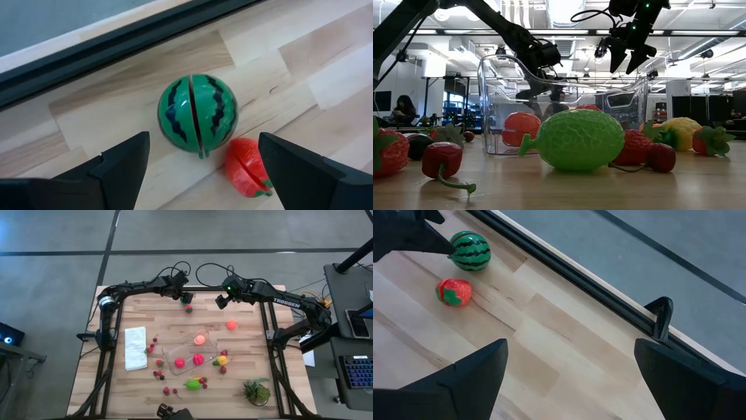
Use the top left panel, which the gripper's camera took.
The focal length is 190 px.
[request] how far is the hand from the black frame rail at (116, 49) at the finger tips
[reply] 10.8 cm
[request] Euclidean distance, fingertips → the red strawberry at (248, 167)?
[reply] 6.3 cm
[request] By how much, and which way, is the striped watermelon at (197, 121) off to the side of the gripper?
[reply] Left 0.4 cm
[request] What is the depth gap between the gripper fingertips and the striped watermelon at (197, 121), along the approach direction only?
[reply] 1.7 cm
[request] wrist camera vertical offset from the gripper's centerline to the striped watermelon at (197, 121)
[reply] Up 0.4 cm
